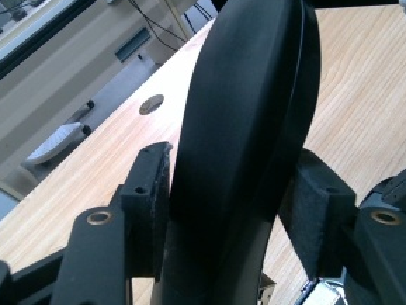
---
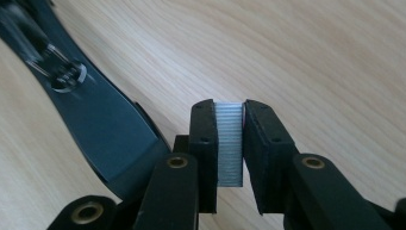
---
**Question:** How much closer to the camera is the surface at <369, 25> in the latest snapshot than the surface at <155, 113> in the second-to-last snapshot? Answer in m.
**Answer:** 0.280 m

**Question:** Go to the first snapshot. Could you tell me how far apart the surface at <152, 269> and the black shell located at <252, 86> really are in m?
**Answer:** Around 0.054 m

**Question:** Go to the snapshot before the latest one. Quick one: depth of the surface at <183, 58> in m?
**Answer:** Around 0.567 m

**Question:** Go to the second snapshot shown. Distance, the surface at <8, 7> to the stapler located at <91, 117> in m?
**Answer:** Around 0.098 m

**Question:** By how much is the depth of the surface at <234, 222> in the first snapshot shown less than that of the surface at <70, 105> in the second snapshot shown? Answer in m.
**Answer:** 0.106 m

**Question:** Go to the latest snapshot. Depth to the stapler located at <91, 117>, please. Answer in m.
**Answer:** Around 0.182 m

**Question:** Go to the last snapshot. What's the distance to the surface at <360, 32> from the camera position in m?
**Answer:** Around 0.204 m

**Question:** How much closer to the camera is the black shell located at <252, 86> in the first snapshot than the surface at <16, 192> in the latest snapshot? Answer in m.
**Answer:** 0.107 m

